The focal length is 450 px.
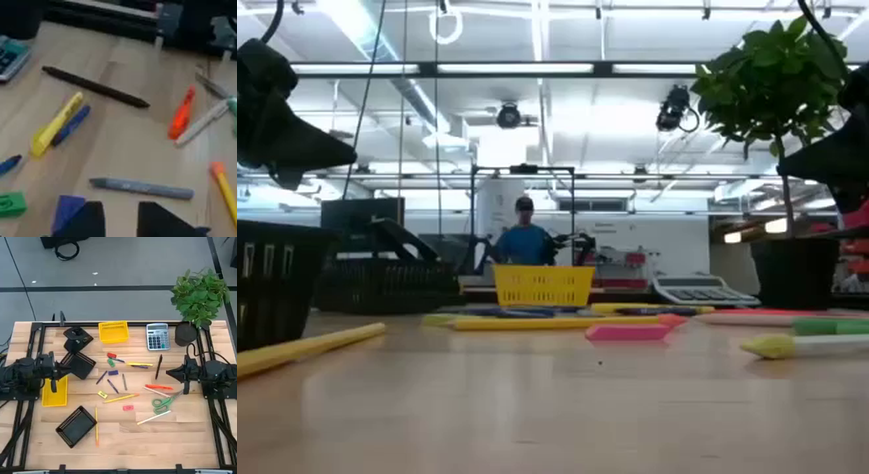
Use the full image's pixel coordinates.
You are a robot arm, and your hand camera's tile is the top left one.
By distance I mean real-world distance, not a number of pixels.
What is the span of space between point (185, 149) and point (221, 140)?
0.052 m

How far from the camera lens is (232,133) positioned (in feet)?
1.667

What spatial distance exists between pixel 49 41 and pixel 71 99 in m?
0.204

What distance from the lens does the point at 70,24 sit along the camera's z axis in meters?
0.756

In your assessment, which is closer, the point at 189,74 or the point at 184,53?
the point at 189,74

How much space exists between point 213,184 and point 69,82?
22.5 centimetres

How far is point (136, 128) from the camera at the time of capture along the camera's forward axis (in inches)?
18.84

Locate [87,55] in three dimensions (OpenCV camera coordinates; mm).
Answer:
(-46, -89, 647)

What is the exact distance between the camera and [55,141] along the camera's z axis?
0.422 metres

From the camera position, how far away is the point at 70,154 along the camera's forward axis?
41.5 centimetres

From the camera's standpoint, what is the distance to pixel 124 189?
378 millimetres

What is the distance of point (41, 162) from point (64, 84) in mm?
170

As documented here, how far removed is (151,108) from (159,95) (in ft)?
0.137

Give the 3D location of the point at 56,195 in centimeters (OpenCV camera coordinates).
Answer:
(-5.0, 6.2, 35.8)

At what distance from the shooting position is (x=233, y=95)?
0.605 m

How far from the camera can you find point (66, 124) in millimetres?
460

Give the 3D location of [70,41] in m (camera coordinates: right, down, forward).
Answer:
(-0.073, -0.115, 0.683)

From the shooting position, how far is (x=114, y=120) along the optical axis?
0.486 metres

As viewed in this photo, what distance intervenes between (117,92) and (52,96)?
0.254ft
